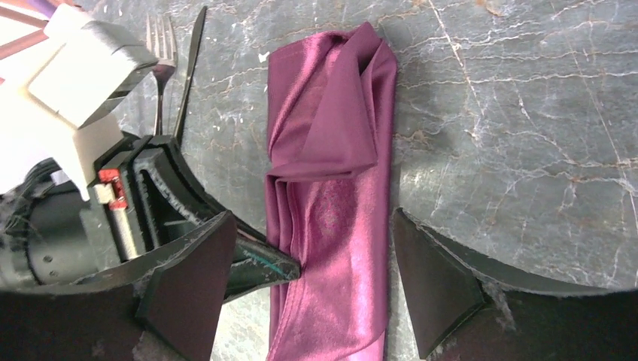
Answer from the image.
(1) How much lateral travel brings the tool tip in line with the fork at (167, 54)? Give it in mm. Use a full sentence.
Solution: With respect to the gripper tips, the lateral displacement of the fork at (167, 54) is 149 mm to the left.
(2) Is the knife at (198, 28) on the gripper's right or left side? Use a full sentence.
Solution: From the hand's current position, the knife at (198, 28) is to the left.
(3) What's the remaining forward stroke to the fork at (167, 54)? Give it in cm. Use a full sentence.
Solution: The remaining forward travel before the fingers are even with the fork at (167, 54) is 22.2 cm.
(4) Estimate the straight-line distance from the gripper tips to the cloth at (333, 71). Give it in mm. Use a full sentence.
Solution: The gap between the jaw tips and the cloth at (333, 71) is about 76 mm.
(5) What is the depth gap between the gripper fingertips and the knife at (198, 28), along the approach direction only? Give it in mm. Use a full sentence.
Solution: The remaining forward travel before the fingers are even with the knife at (198, 28) is 207 mm.
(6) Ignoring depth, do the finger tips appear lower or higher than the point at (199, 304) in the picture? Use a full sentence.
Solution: In the picture, the finger tips appear higher than the point at (199, 304).
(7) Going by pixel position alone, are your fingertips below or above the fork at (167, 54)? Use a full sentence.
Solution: In the shot, the fingertips are below the fork at (167, 54).
